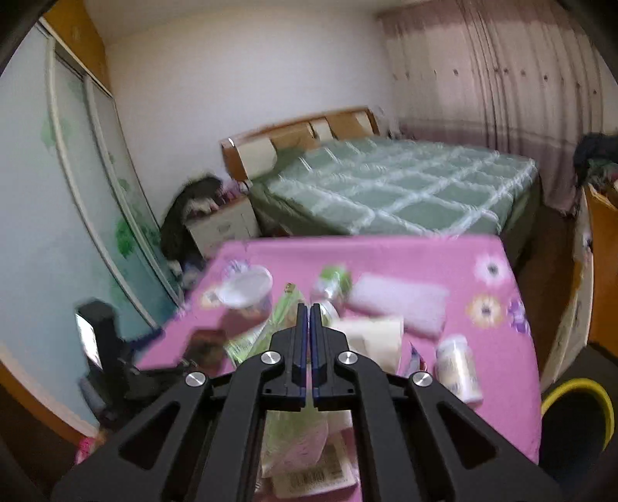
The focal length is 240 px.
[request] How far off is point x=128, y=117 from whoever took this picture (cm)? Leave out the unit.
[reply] 147
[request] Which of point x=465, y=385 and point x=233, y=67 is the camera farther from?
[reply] point x=233, y=67
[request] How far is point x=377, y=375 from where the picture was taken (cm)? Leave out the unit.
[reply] 7
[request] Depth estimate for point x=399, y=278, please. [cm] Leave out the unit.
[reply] 37
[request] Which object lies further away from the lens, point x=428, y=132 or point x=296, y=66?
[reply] point x=428, y=132
